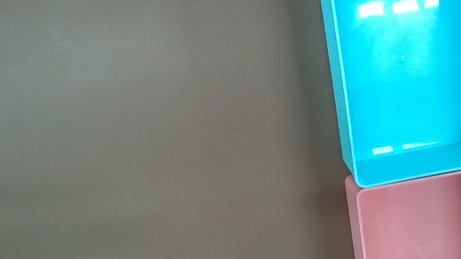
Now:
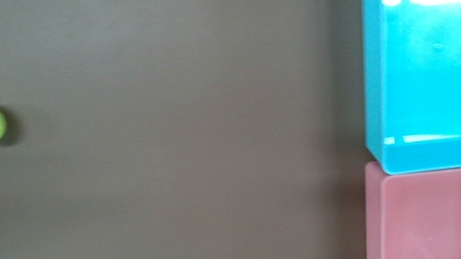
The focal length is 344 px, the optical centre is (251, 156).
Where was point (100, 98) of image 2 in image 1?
[81, 135]
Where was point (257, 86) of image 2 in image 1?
[230, 111]
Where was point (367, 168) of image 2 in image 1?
[346, 183]
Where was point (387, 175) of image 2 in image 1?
[360, 188]
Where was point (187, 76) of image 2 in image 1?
[162, 108]
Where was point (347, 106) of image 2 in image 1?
[319, 123]
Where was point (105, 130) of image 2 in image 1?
[88, 165]
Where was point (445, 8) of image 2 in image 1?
[405, 21]
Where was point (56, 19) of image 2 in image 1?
[34, 65]
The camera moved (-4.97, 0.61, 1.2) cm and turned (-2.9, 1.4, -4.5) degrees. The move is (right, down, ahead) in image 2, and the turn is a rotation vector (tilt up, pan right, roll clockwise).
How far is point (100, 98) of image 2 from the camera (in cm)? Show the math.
Match in image 1: (81, 135)
Lens distortion: small
Without the rotation = (81, 135) rotated by (2.9, -1.4, 4.5) degrees = (72, 103)
Parallax in x = 72 − 100 = -28 px
Pixels from centre = 72 − 251 = -179 px
Depth = (focal length × move right − pixels from centre × move ahead) / parallax = (344 × (-4.97) − (-179) × 1.2) / (-28) = (-1709.68 − (-214.8)) / (-28) = -1494.88 / (-28) = 53.4 cm
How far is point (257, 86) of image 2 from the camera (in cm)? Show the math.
Match in image 1: (230, 111)
Lens distortion: small
Without the rotation = (230, 111) rotated by (2.9, -1.4, 4.5) degrees = (226, 91)
Parallax in x = 226 − 257 = -31 px
Pixels from centre = 226 − 251 = -25 px
Depth = (focal length × move right − pixels from centre × move ahead) / parallax = (344 × (-4.97) − (-25) × 1.2) / (-31) = (-1709.68 − (-30)) / (-31) = -1679.68 / (-31) = 54.2 cm
